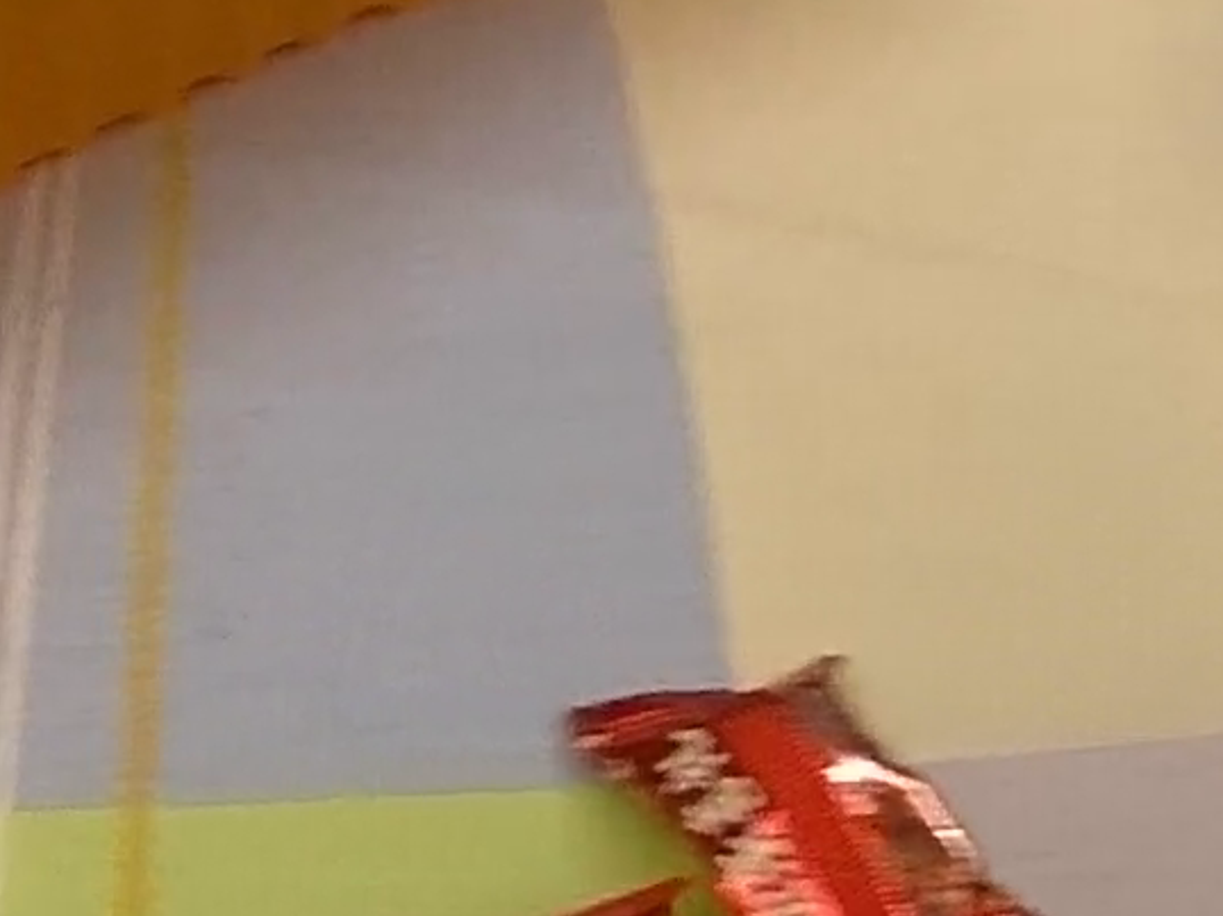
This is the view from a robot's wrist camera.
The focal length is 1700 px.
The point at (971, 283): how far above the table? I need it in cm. 0.0 centimetres
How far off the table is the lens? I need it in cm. 17.8 centimetres
